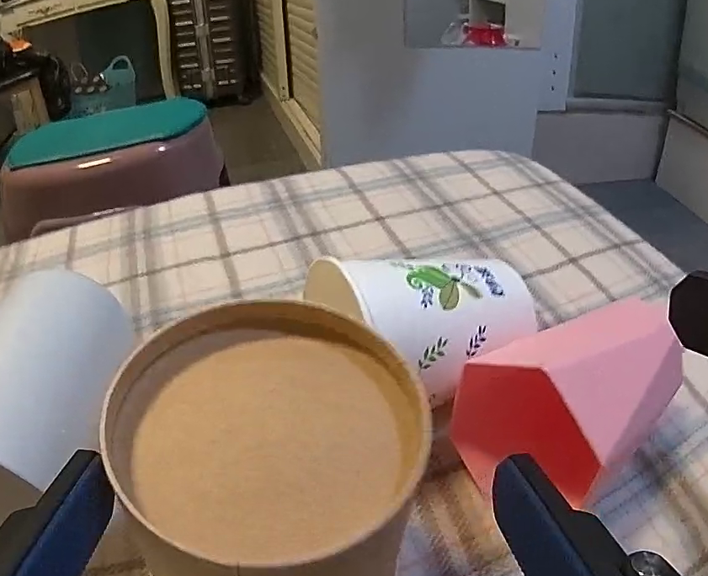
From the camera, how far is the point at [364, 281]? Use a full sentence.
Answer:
From the viewpoint of this photo, the point at [364, 281] is 17.8 cm away.
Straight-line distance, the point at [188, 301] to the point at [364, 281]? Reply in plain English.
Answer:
Straight-line distance, the point at [188, 301] to the point at [364, 281]: 13.8 cm.
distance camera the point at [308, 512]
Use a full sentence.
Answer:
From the lens, the point at [308, 512] is about 9.8 cm away.
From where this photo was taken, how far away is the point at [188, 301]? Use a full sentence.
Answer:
The distance between the lens and the point at [188, 301] is 27.9 cm.
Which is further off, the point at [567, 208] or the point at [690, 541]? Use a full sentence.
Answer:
Between the point at [567, 208] and the point at [690, 541], the one lying at greater depth is the point at [567, 208].
